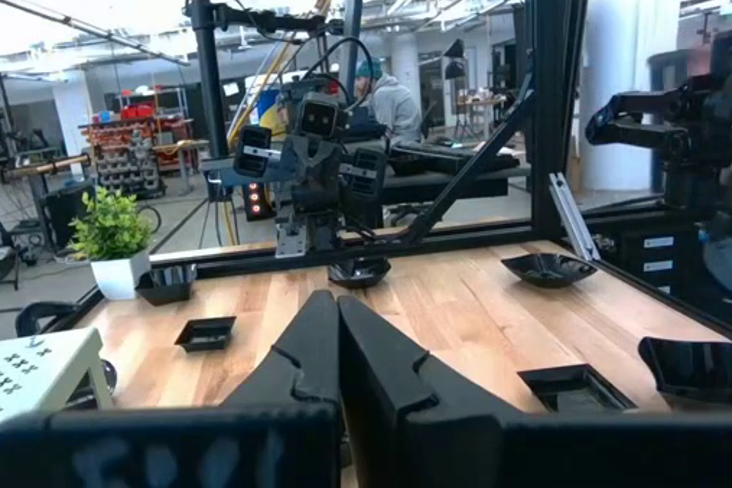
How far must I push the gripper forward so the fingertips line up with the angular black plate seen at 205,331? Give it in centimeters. Estimated 30.5 cm.
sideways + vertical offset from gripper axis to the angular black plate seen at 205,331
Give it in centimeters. Move the gripper 10.3 cm left and 19.5 cm down.
